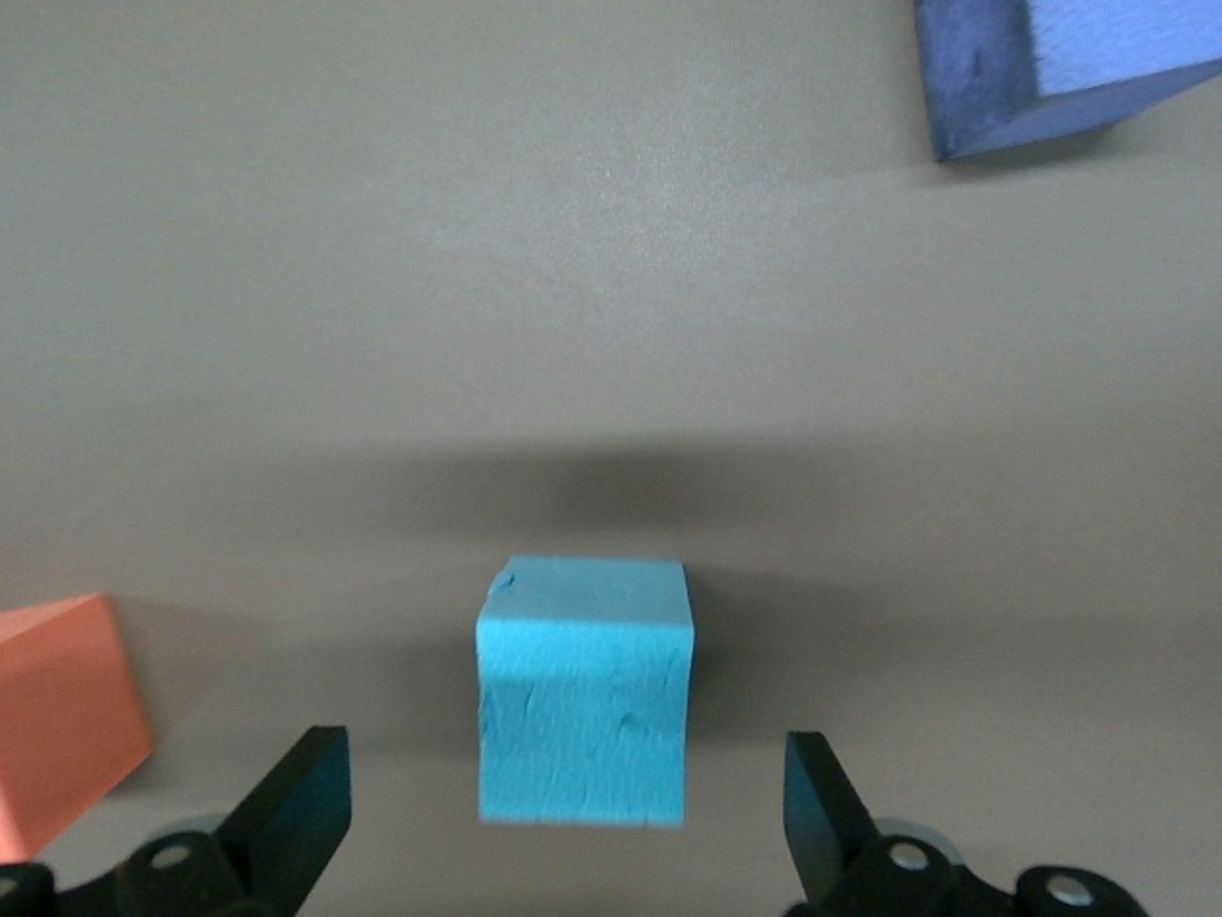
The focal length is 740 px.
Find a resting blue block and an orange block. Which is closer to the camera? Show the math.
Resting blue block: at (583, 640), depth ≈ 19.6 cm
Orange block: at (73, 726), depth ≈ 23.4 cm
Comparison: 19.6 < 23.4
Answer: resting blue block
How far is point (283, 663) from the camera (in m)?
0.26
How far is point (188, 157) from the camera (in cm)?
23.3
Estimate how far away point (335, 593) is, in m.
0.26
